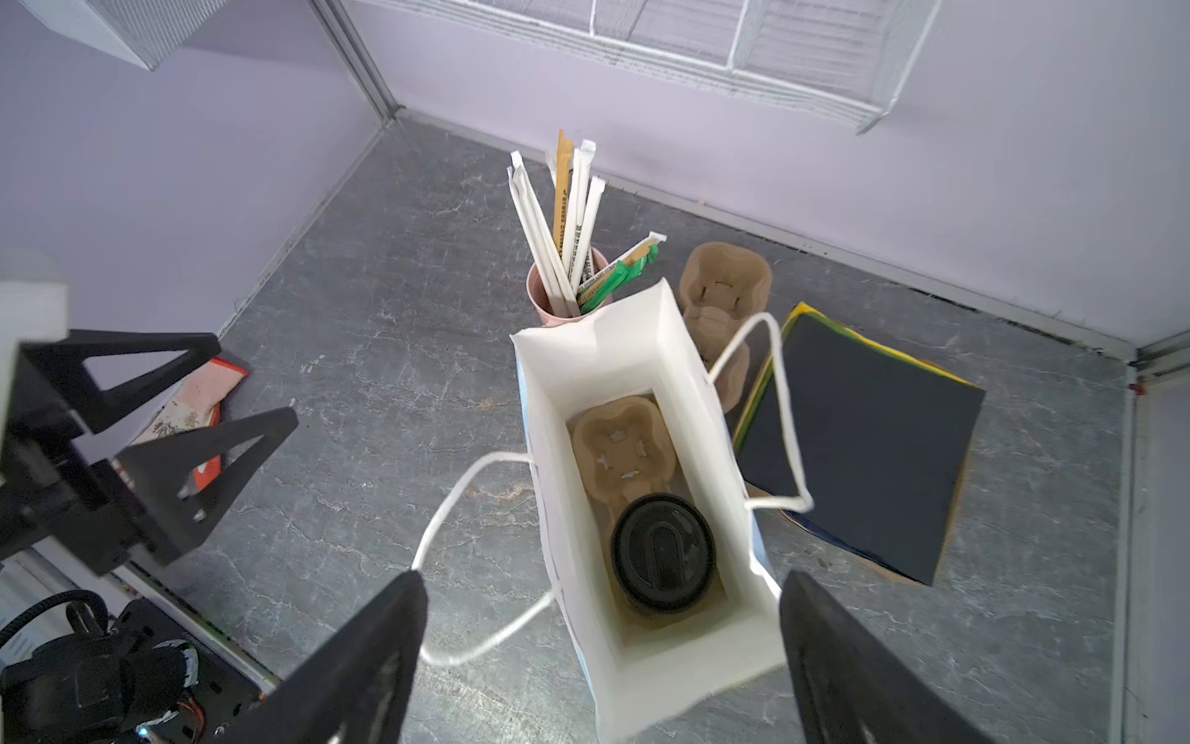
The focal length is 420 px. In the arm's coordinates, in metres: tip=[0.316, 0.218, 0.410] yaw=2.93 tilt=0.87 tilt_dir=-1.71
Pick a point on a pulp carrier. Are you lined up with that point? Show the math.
Pulp carrier: pixel (615, 444)
Where the gripper would land if it went straight down: (625, 562)
Offset right in the picture: about -0.009 m
Offset up in the picture: about 0.113 m
Picture right, in the arm's axes = (cos(yaw), sin(yaw)) = (cos(2.93), sin(2.93)) = (-0.978, 0.210)
Picture up, in the arm's axes = (-sin(yaw), cos(yaw)) = (-0.210, -0.978)
Move = offset right * picture right + offset up * picture up = -0.009 * (-0.978, 0.210) + 0.113 * (-0.210, -0.978) = (-0.015, -0.112) m
Target = tip + move = (0.316, 0.218) + (-0.015, -0.112) = (0.301, 0.106) m
Distance to move = sqrt((-0.015)^2 + (-0.112)^2) = 0.113 m
Lined up (within 0.02 m)? 0.113 >= 0.02, so no
